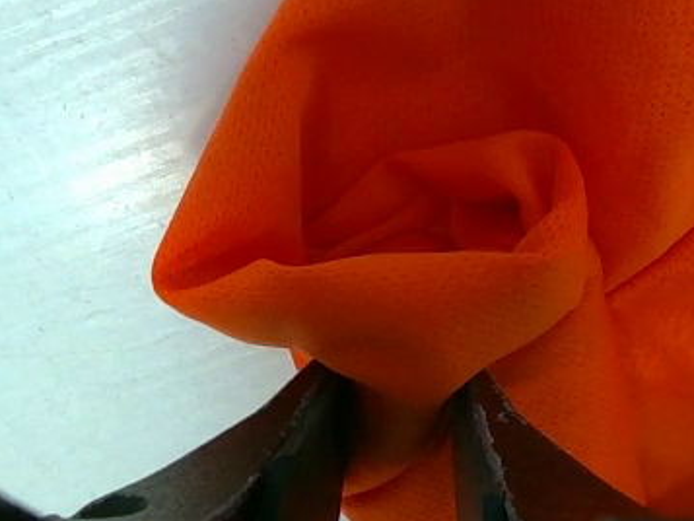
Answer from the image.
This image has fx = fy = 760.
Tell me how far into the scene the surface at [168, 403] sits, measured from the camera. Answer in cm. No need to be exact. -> 17 centimetres
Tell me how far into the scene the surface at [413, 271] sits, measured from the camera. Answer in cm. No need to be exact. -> 12 centimetres
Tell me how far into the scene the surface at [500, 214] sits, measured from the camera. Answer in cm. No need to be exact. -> 14 centimetres
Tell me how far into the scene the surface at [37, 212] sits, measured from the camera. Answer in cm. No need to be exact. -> 15 centimetres
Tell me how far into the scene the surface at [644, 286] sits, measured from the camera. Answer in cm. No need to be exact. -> 16 centimetres
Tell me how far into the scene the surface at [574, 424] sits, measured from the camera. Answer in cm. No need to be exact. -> 16 centimetres
